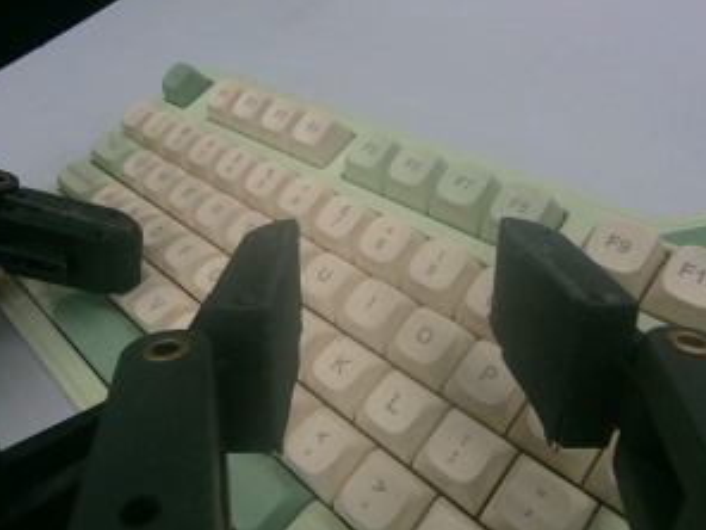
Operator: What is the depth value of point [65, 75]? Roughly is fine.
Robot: I'd say 0.37m.
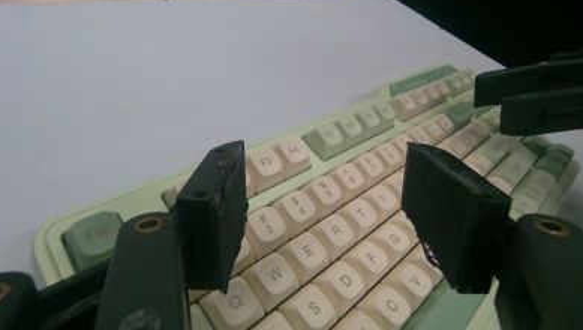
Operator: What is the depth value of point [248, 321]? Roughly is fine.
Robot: I'd say 0.11m.
